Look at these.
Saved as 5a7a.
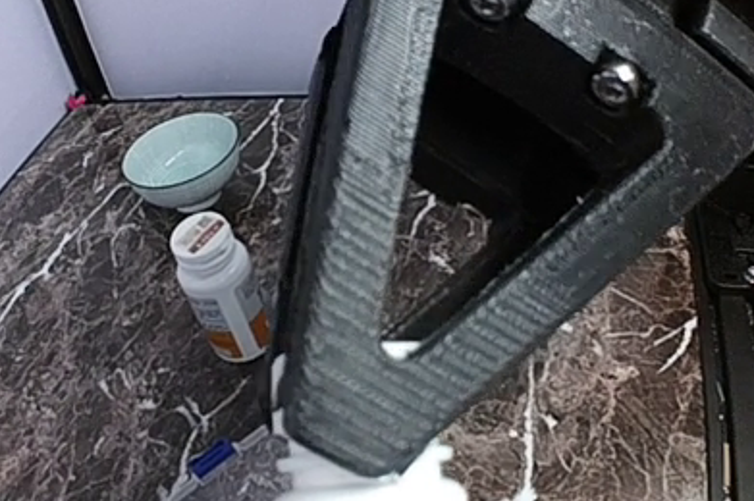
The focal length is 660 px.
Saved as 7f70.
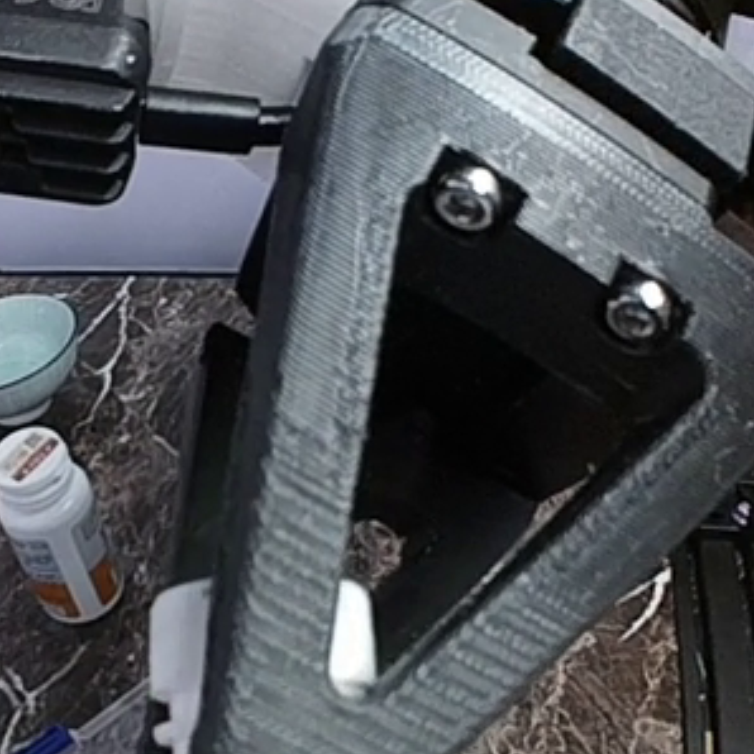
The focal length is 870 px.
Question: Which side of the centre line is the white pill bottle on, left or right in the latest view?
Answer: Left

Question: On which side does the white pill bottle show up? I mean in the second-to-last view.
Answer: Left

